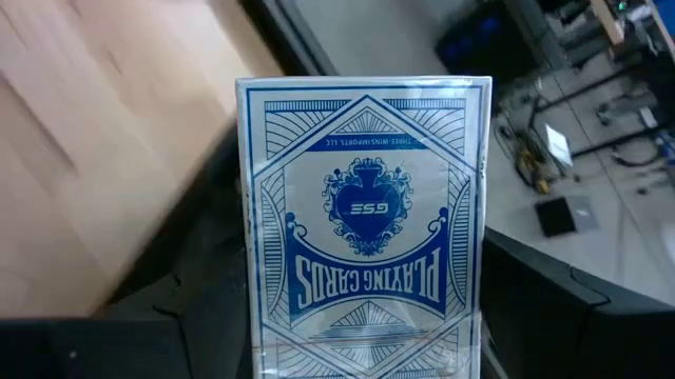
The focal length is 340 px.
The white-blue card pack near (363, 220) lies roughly 25 mm from the fingertips.
